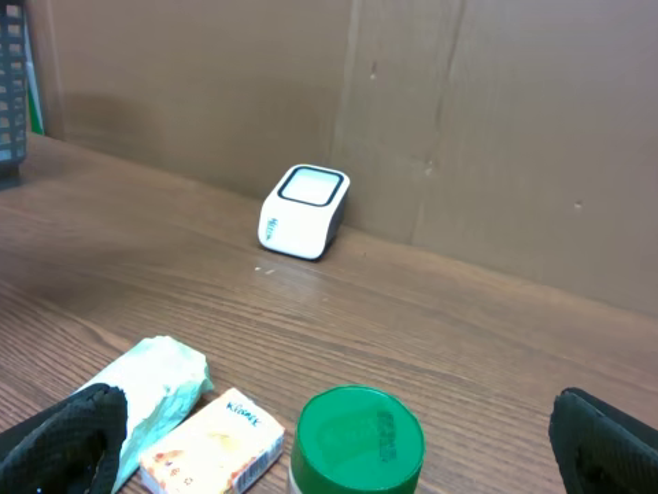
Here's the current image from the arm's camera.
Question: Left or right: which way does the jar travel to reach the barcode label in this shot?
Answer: left

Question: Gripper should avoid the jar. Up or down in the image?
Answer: up

